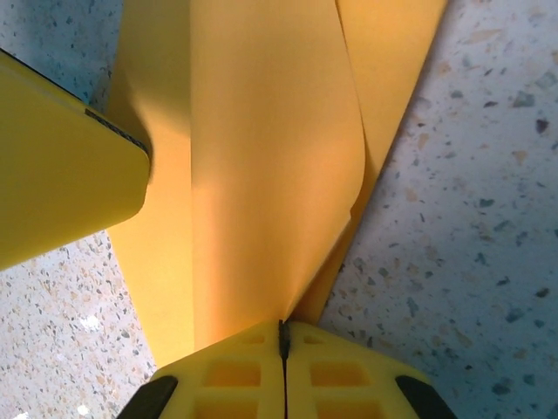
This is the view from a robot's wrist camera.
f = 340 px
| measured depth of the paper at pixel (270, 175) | 0.085 m |
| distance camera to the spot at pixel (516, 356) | 0.070 m |
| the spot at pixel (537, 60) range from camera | 0.061 m |
